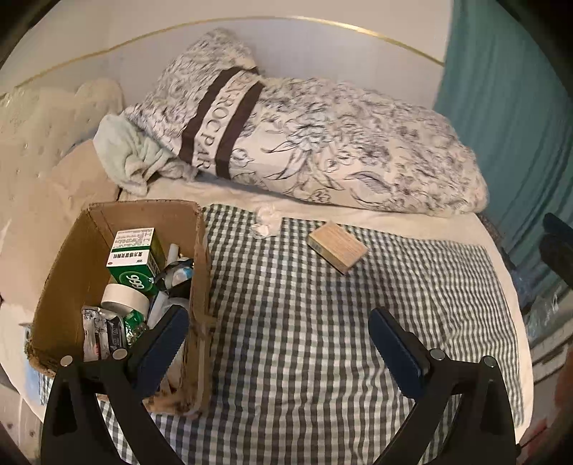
Give an estimate of the distance between the point at (188, 138) and the pale tan rectangular block seen at (337, 247). I need it in m.
~0.405 meters.
If I'm looking through this camera, how far away is the point at (219, 328), in m?
~0.322 meters.
How far is the point at (254, 258) from me, looking through this camera, in m?
~0.420 meters.
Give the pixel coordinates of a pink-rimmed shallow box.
No pink-rimmed shallow box in this image.
